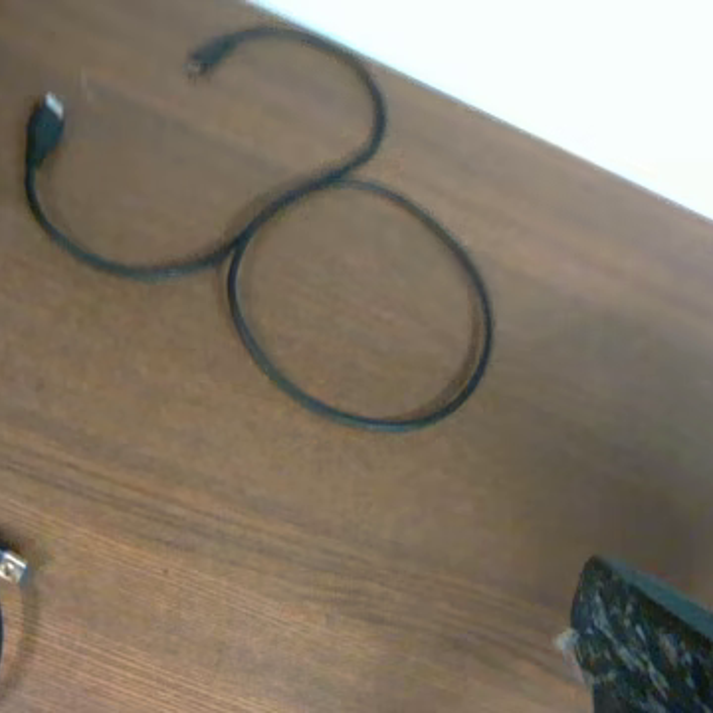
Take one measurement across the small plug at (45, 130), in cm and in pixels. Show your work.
Real span: about 4.1 cm
Endpoints: (45, 96), (45, 159)
Span in the image = 159 - 96 = 63 px
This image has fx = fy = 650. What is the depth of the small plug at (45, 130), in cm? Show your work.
Distance = focal length * real span / span in the image = 650 * 4.1 / 63 = 42.3 cm
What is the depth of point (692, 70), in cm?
46.2
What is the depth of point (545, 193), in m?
0.52
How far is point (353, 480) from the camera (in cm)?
37.9
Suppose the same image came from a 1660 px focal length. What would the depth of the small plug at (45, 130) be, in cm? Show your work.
Distance = focal length * real span / span in the image = 1660 * 4.1 / 63 = 108.0 cm
